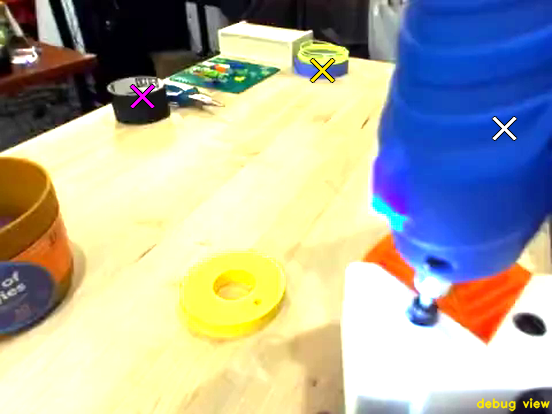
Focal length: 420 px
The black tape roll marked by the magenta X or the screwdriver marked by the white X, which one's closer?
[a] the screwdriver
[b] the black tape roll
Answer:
a
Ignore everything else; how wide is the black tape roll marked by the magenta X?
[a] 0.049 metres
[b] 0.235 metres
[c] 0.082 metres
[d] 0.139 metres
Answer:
c
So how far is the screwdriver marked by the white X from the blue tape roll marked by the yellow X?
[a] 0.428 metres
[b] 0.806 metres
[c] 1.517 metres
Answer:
b
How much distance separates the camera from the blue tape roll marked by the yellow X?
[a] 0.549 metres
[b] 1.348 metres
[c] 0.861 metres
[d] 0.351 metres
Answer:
c
